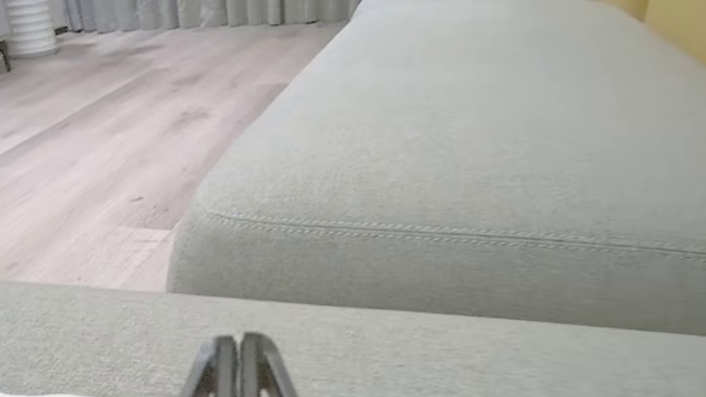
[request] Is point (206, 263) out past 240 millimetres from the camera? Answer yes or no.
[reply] Yes
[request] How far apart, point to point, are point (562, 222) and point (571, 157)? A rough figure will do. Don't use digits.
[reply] Eighty millimetres
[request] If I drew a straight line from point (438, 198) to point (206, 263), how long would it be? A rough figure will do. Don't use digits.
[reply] One hundred ninety-three millimetres
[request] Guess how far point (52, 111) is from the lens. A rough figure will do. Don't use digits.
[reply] Two thousand fifty-six millimetres
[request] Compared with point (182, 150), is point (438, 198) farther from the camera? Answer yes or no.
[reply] No
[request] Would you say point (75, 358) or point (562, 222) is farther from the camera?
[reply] Point (562, 222)
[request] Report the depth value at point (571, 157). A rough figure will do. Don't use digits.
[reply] Five hundred twenty-eight millimetres
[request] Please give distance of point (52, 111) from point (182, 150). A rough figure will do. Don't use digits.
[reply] Seven hundred fifty-six millimetres
